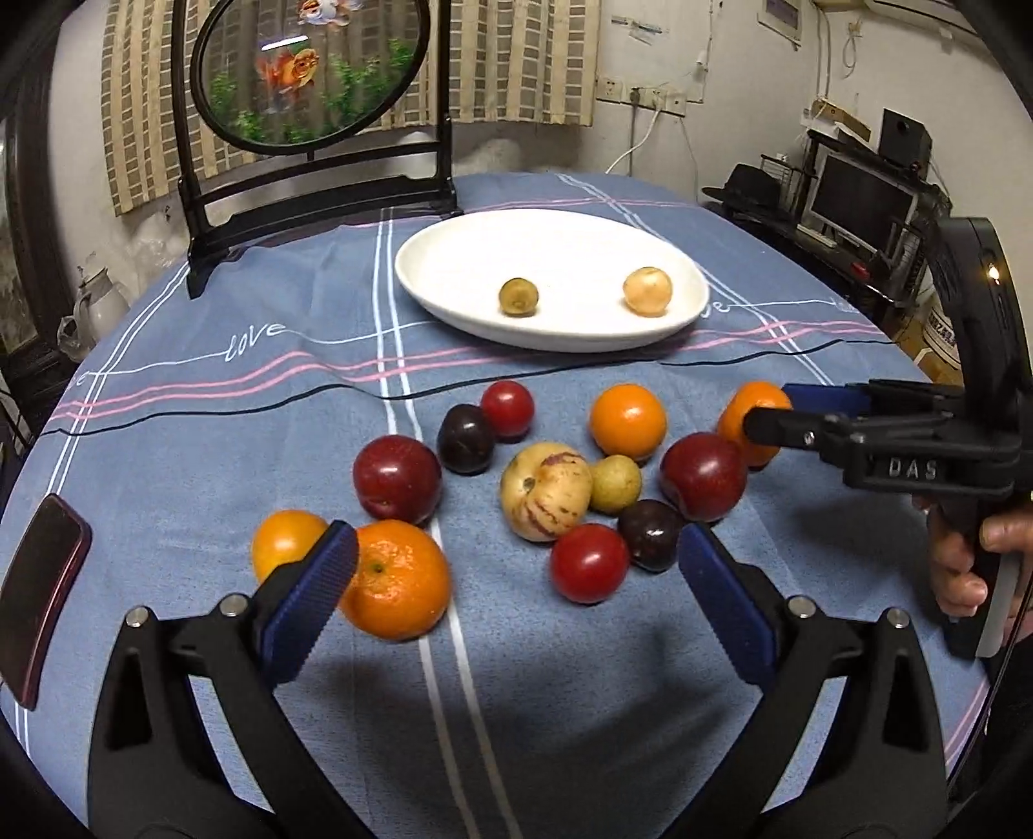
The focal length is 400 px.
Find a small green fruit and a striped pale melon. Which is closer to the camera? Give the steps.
Small green fruit: pixel (518, 297), depth ≈ 26.5 cm
Striped pale melon: pixel (546, 491), depth ≈ 14.9 cm
Comparison: 14.9 < 26.5
Closer: striped pale melon
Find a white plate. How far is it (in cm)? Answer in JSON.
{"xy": [569, 246], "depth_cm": 38.1}
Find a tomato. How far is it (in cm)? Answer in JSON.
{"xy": [589, 562], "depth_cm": 13.1}
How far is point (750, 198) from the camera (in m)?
0.99
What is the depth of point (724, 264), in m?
0.38
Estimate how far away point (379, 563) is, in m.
0.12
